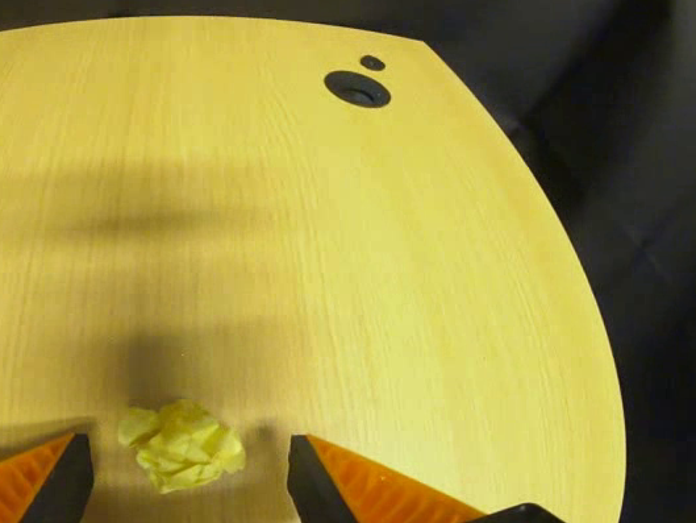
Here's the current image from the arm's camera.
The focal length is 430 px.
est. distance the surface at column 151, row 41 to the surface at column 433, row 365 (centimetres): 34.5
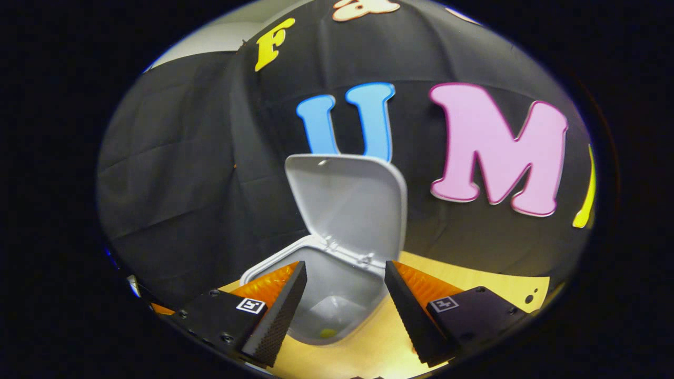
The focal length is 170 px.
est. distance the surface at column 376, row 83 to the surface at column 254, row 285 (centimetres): 46.2
